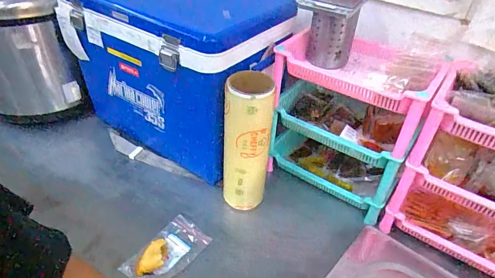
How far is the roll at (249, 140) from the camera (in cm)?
73.2
